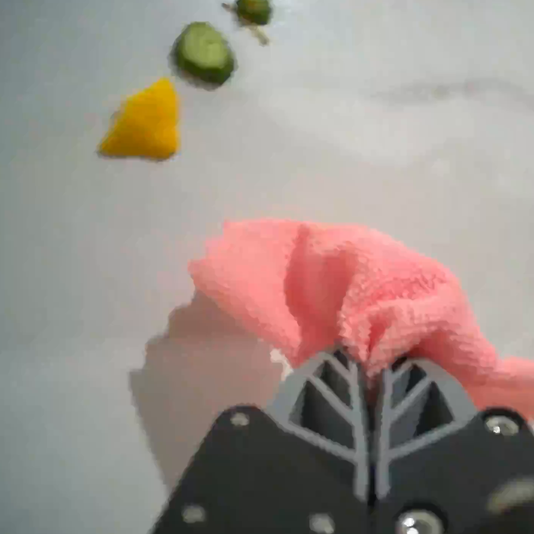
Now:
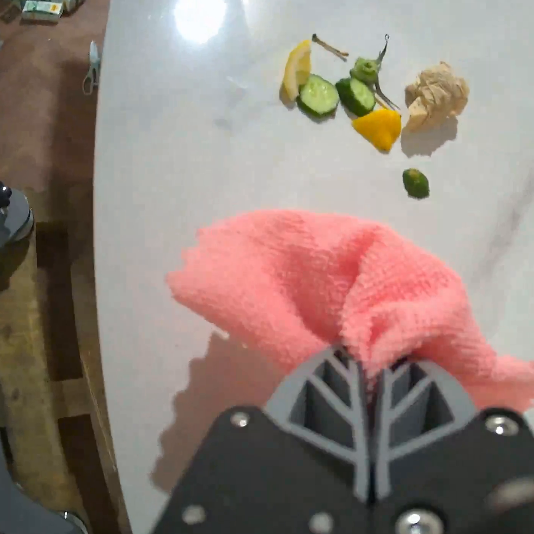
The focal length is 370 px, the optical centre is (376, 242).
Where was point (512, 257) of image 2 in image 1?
[424, 116]
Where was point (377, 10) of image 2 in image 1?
out of view
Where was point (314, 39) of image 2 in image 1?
out of view
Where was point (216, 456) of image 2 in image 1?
on the gripper
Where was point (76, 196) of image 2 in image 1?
hidden
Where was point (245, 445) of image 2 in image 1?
on the gripper
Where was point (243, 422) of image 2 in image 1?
on the gripper
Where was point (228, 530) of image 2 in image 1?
on the gripper
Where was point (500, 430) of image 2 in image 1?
on the gripper
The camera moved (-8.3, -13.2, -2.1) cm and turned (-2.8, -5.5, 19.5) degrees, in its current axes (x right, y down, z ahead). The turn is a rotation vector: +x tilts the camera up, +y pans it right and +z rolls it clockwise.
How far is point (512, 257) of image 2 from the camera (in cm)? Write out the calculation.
Same point in image 1: (424, 116)
Lens distortion: small
Corrected for the turn = (424, 116) rotated by (2.8, 5.5, -19.5) degrees = (412, 79)
Shift in y = 79 - 257 = -178 px
Pixels from centre = 79 - 242 = -163 px
Depth = (focal length · move down - pixels from centre · move ahead) / shift = (370 · (-13.2) - (-163) · (-2.1)) / (-178) = (-4884 - 342.3) / (-178) = -5226.3 / (-178) = 29.4 cm
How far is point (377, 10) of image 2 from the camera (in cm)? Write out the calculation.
Same point in image 1: out of view, so can't triangulate
Depth by eye ≈ 29.2 cm
